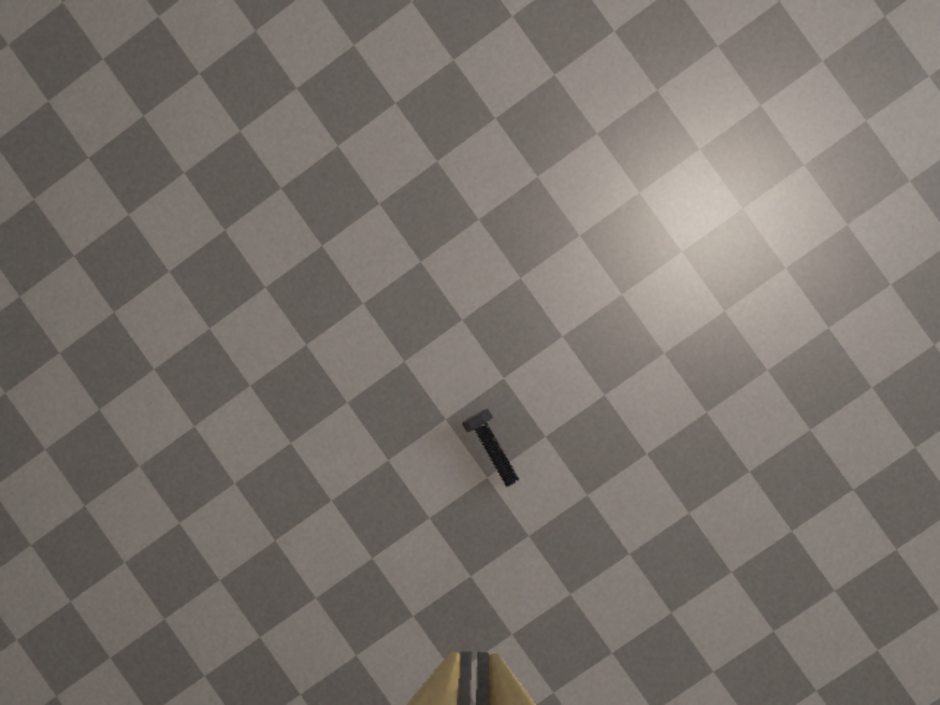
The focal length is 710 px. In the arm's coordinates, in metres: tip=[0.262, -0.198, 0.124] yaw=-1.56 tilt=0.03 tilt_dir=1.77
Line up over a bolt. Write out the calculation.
Bolt: pixel (491, 445)
Where the gripper would land: (489, 507)
Offset right in the image ≈ 0.000 m
Offset up in the image ≈ 0.023 m
Image right, in the arm's axes = (cos(yaw), sin(yaw)) = (cos(-1.56), sin(-1.56)) = (0.011, -1.000)
Image up, in the arm's axes = (-sin(yaw), cos(yaw)) = (1.000, 0.011)
Move = offset right * image right + offset up * image up = 0.000 * (0.011, -1.000) + 0.023 * (1.000, 0.011) = (0.023, 0.000) m
New position = tip + move = (0.262, -0.198) + (0.023, 0.000) = (0.285, -0.198) m
Distance to move = sqrt(0.023^2 + 0.000^2) = 0.023 m
Lined up before moving (within 0.02 m)? 0.023 >= 0.02, so no
